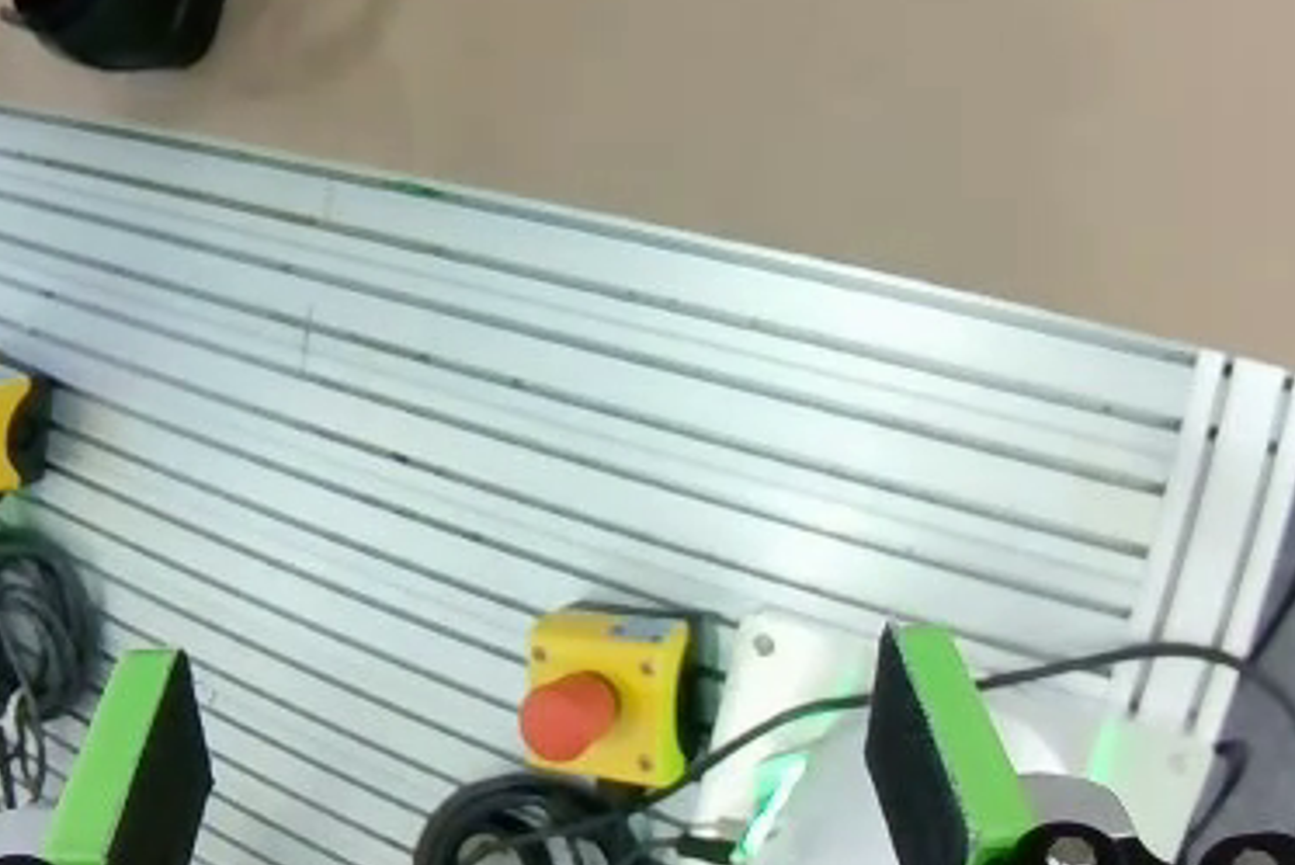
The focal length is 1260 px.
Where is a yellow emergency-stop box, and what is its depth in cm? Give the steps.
Location: (595, 689)
Opposite edges: (600, 780), (613, 610)
Size in the image = sqrt((613 - 600)^2 + (780 - 610)^2) = 170 px
Physical size: about 8.4 cm
Distance = focal length * physical size / size in the image = 1260 * 8.4 / 170 = 62.3 cm
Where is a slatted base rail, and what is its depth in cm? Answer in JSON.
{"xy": [553, 349], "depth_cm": 65.9}
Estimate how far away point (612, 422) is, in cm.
64.6
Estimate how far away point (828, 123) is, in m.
0.447
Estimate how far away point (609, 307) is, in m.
0.642
